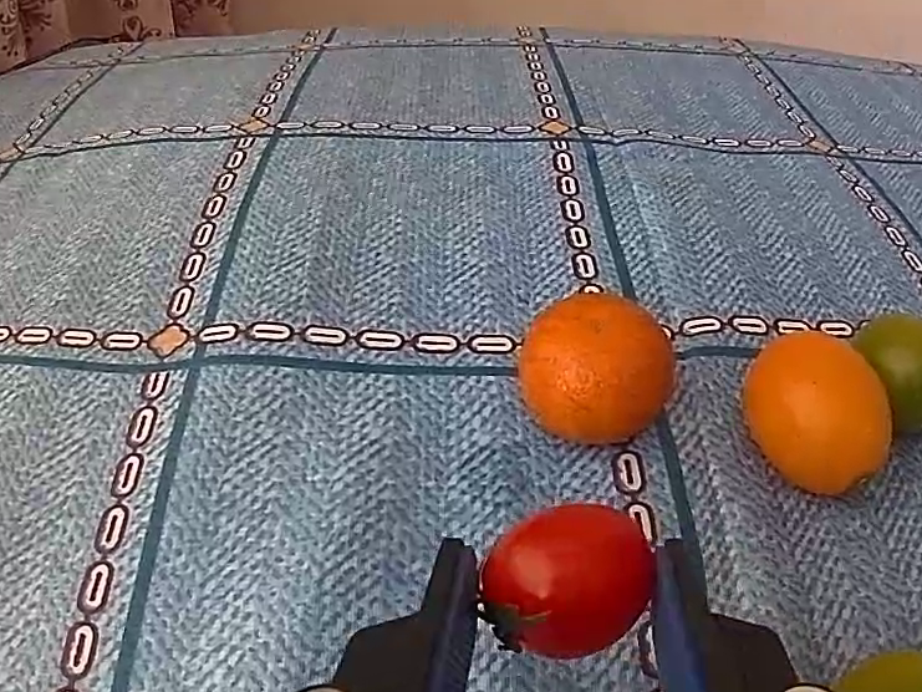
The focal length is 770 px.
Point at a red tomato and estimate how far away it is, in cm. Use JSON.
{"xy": [568, 581], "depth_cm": 11.0}
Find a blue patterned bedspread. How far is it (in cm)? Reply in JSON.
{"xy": [70, 430], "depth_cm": 17.3}
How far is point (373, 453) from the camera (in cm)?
18.3
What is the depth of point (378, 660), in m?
0.085
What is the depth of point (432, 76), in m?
0.351
